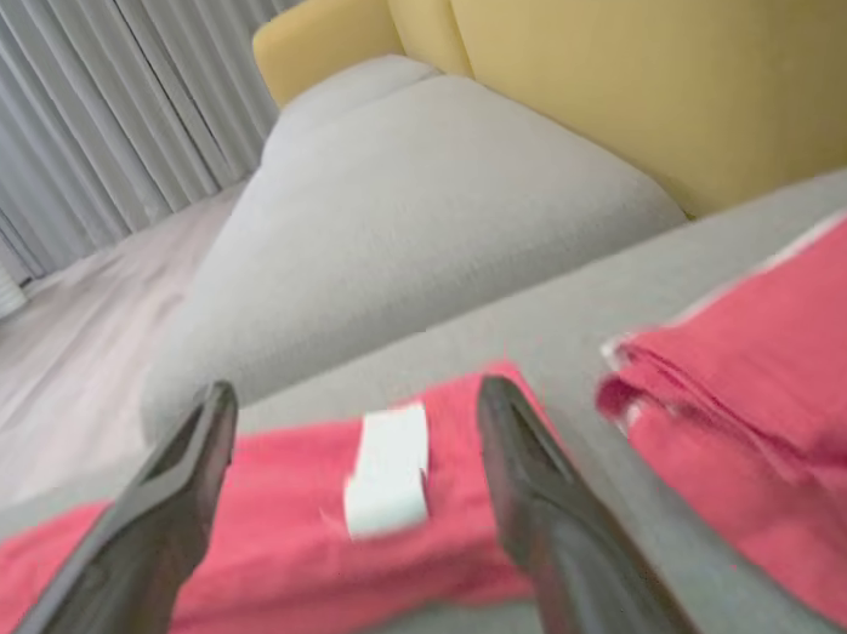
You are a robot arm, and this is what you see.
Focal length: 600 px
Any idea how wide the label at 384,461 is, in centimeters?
2.6 centimeters.
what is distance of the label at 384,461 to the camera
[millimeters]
210 millimeters.
